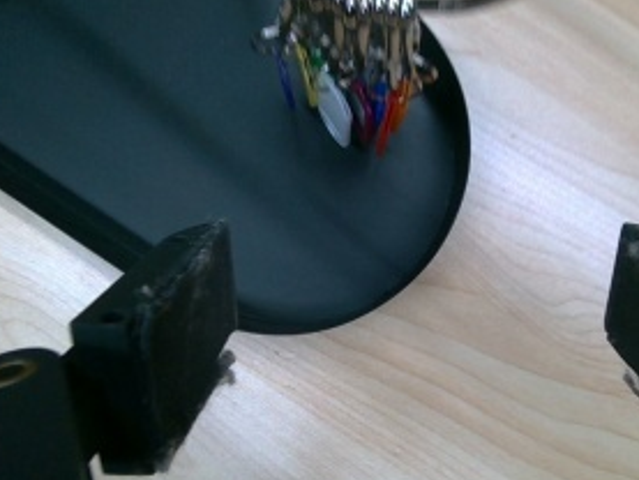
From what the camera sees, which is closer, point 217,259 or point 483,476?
point 217,259

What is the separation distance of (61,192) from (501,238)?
0.666ft

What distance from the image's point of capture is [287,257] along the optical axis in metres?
0.231

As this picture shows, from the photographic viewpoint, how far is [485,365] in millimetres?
223

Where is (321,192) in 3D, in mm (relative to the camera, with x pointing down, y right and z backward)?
(-22, 2, -232)

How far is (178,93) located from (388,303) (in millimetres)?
137

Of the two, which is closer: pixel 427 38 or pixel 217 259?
pixel 217 259

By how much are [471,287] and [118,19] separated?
207 millimetres

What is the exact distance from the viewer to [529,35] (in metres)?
0.231

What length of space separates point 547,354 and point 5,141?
0.876 ft

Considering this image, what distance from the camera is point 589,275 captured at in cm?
22.1

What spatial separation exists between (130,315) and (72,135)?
0.206m

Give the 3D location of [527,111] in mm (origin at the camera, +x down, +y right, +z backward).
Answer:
(-61, 99, -229)

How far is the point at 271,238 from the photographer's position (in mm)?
232

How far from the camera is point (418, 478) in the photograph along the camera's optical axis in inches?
8.74

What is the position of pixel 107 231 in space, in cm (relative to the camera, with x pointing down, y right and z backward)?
(-0.4, -9.5, -23.9)

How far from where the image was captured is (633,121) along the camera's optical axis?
22.4 centimetres

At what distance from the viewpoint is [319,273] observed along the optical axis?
0.229 metres

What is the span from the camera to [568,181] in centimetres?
22.5

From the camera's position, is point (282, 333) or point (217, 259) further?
point (282, 333)

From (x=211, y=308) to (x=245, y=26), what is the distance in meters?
0.189
